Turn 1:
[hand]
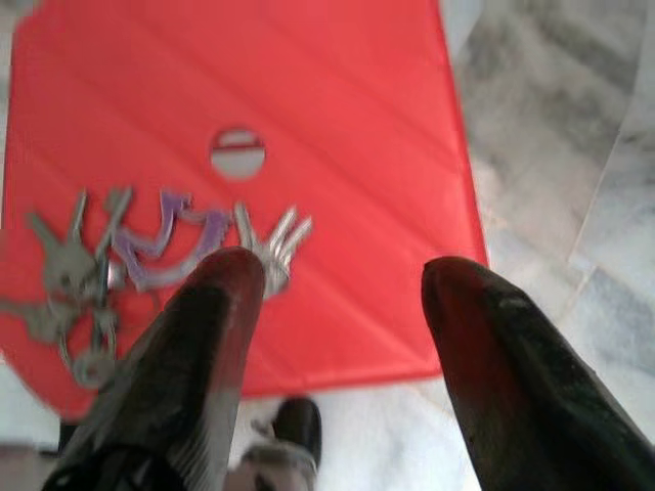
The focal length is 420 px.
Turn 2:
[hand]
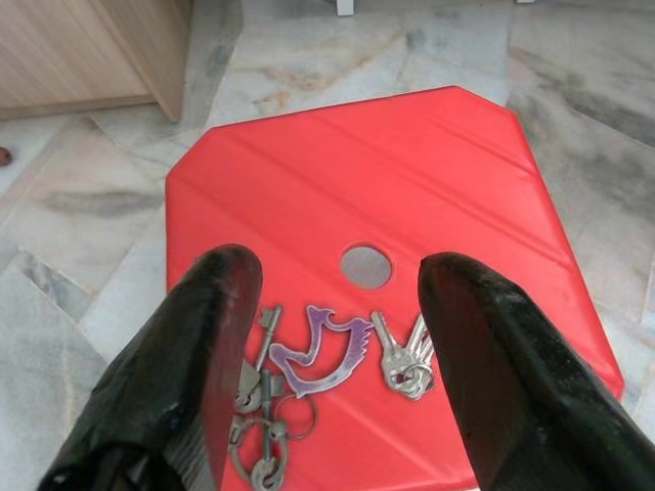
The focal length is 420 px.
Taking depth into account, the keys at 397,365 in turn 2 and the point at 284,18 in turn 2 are 91.4 cm apart.
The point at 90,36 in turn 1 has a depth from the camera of 23.6 cm.
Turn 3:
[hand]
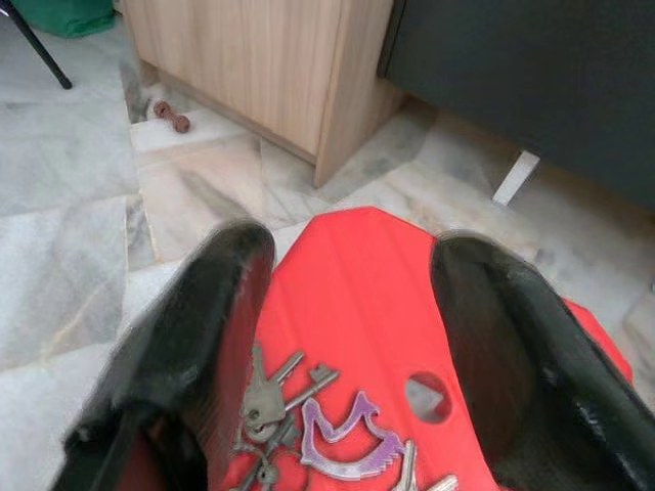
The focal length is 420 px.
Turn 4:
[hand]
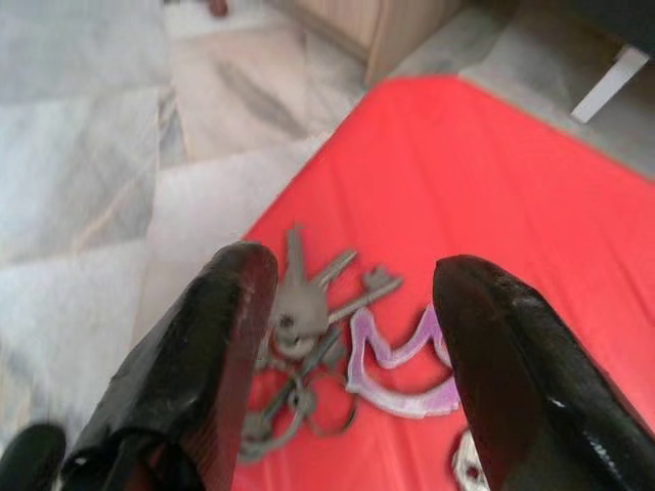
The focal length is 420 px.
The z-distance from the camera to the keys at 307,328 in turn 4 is 18.3 cm.
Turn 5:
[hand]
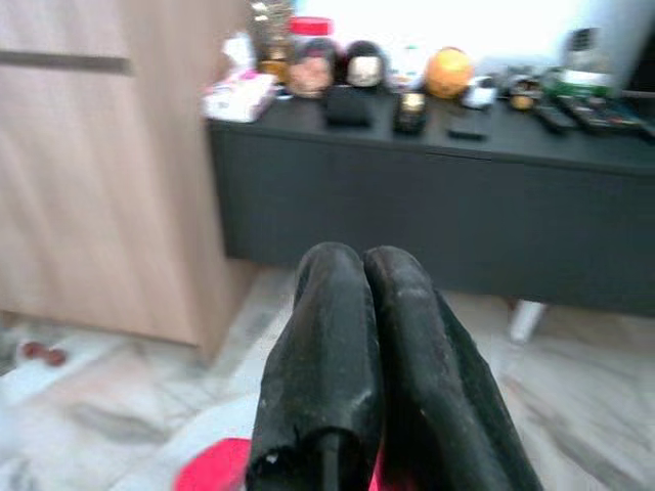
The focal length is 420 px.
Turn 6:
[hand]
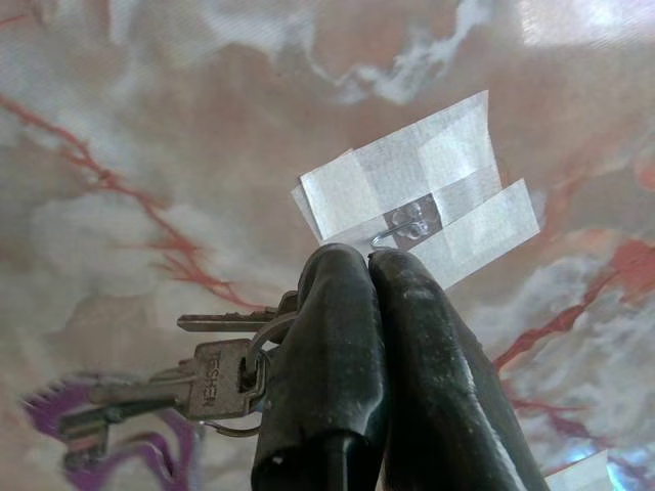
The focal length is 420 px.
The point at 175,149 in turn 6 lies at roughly 17.8 cm from the camera.
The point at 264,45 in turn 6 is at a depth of 16.6 cm.
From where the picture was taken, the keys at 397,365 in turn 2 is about 24.1 cm away.
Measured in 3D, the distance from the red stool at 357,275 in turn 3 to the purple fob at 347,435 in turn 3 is 10.8 cm.
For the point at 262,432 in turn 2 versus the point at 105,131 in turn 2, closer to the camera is the point at 262,432 in turn 2.
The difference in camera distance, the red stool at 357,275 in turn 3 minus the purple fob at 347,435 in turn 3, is 5.9 cm.
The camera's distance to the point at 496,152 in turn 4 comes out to 23.4 cm.
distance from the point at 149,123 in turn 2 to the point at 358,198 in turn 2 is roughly 72.5 cm
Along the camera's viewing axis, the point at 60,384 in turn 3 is 62.8 cm out.
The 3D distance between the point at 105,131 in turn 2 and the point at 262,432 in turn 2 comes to 81.8 cm.
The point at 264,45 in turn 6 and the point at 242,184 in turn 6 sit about 6.0 cm from each other.
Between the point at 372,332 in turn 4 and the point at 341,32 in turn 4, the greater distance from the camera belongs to the point at 341,32 in turn 4.
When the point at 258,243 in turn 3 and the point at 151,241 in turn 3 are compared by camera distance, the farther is the point at 151,241 in turn 3.
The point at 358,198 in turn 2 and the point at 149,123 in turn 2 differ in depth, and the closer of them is the point at 358,198 in turn 2.
